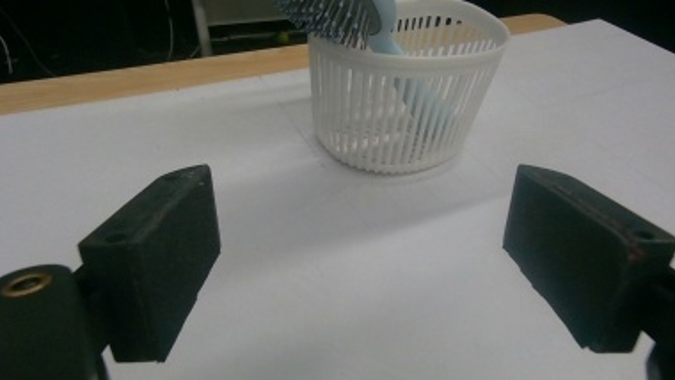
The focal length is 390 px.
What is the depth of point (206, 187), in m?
0.095
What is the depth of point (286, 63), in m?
0.447
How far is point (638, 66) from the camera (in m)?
0.489
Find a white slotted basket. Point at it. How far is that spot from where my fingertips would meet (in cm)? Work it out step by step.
Where the fingertips would meet: at (361, 196), depth ≈ 10.8 cm
White slotted basket: at (393, 128), depth ≈ 25.9 cm
Forward = object depth − fingertip depth = 25.9 − 10.8 = 15.1 cm
Right of the fingertips ≈ 2.8 cm
Down from the fingertips ≈ -5.2 cm
Total distance = √(forward² + right² + down²) = √(15.1² + 2.8² + (-5.2)²) = 16.2 cm
